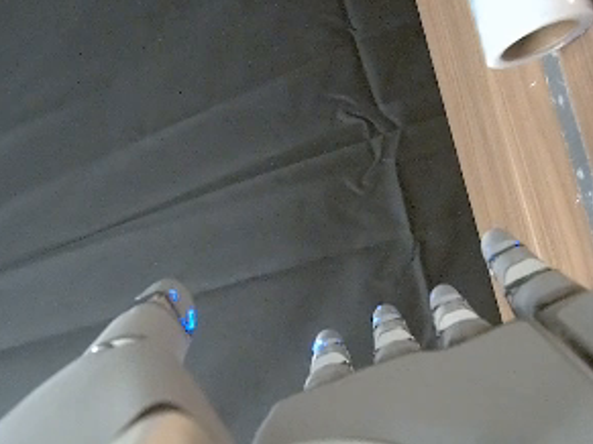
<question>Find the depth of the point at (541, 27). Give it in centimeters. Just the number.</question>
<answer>18</answer>
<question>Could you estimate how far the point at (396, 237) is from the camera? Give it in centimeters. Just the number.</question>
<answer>48</answer>
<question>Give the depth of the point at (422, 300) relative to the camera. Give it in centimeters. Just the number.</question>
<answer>47</answer>
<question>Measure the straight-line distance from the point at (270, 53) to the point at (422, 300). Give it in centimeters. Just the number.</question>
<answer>32</answer>
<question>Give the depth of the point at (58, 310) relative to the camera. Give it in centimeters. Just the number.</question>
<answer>56</answer>
